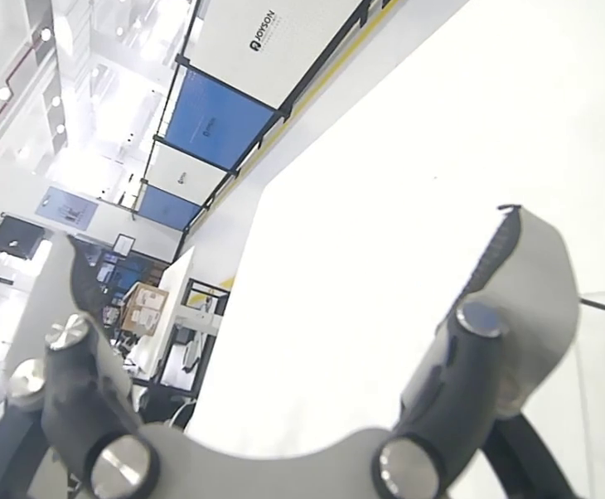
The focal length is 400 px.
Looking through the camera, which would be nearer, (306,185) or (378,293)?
(378,293)

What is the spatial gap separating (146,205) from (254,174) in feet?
8.077

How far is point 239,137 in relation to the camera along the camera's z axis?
370.6cm

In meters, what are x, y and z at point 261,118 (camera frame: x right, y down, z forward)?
(-0.370, -1.272, 3.428)

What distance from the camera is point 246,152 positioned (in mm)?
3917

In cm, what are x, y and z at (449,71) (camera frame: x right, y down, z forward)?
(15.9, -19.3, 39.4)

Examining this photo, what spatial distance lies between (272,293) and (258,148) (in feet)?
11.133

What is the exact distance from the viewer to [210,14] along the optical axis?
8.231 feet

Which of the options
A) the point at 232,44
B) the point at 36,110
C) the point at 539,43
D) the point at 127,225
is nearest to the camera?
the point at 539,43

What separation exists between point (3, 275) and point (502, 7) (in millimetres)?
7624

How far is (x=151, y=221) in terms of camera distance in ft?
17.920

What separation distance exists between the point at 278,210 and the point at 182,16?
7.219m

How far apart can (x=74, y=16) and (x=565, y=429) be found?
8.037m

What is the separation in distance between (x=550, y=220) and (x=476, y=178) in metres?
0.078

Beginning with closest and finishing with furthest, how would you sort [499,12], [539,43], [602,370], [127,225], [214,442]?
[602,370], [539,43], [499,12], [214,442], [127,225]

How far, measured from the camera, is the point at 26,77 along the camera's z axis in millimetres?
5994

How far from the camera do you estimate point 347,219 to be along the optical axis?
0.480 metres

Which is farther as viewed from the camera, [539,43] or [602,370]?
[539,43]

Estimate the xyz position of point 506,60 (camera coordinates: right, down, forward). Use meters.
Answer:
(0.181, -0.169, 0.327)

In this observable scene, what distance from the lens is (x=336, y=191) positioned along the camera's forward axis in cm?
54.1

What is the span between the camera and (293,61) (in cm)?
282.8

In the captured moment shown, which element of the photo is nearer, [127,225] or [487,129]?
[487,129]

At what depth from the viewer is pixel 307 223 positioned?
59.1 cm
